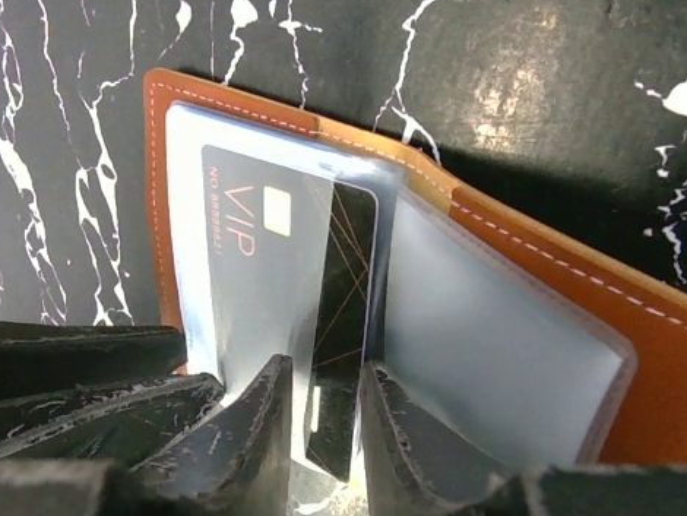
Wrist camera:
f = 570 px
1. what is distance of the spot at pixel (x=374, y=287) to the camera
5.0in
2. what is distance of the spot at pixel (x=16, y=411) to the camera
5.2in
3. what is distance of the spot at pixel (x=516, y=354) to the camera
4.1in
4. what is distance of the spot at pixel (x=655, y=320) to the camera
3.6in
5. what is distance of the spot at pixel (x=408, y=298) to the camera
4.8in
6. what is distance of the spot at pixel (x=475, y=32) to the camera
4.4in
